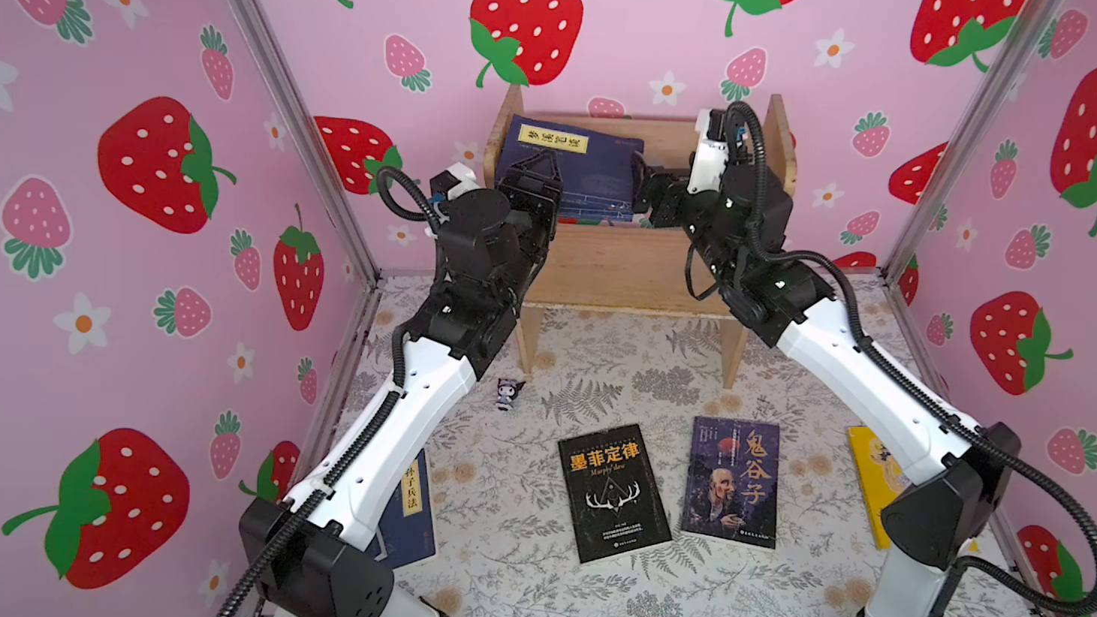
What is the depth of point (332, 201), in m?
1.089
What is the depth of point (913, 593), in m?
0.576
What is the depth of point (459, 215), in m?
0.508
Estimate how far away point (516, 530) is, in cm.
87.8
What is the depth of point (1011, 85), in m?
0.919
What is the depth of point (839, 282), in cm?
56.6
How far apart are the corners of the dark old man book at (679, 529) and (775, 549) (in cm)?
14.9
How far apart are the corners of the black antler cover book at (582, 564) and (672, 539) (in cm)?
14.4
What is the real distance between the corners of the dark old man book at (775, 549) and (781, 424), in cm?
20.5
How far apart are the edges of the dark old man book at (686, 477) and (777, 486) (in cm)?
14.8
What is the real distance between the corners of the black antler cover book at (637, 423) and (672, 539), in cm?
20.1
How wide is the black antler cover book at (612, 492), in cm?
14.5
